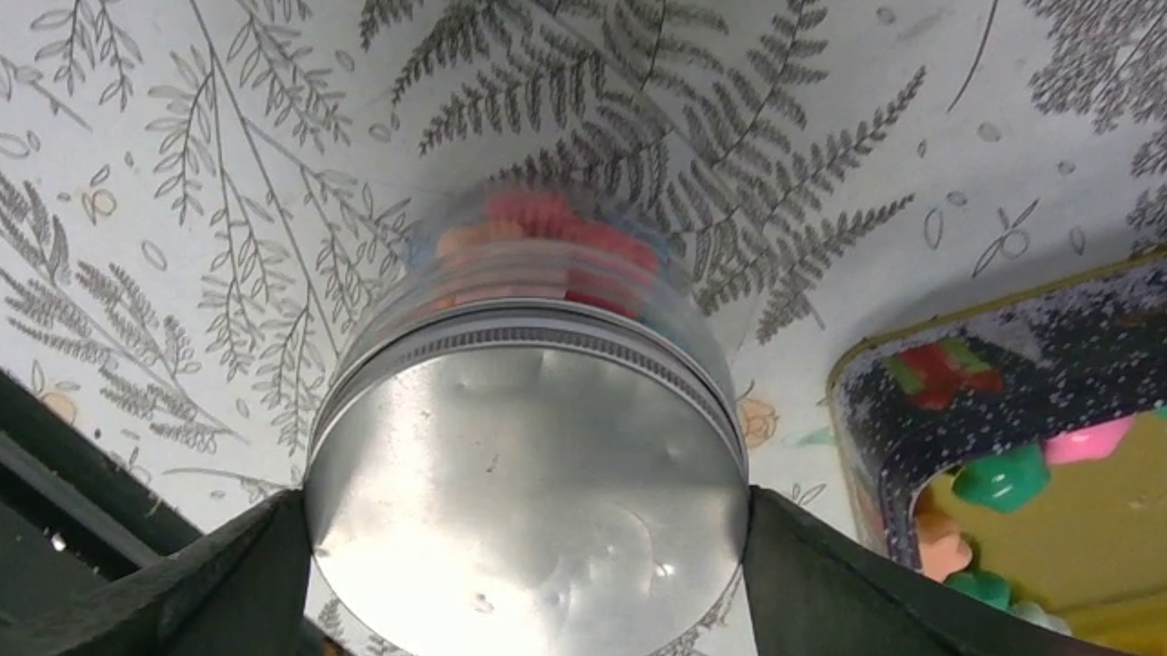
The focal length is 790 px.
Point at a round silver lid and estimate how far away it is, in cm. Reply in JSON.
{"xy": [529, 466], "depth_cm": 13.2}
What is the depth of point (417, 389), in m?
0.13
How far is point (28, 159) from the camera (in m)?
0.19
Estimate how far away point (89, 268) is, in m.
0.20
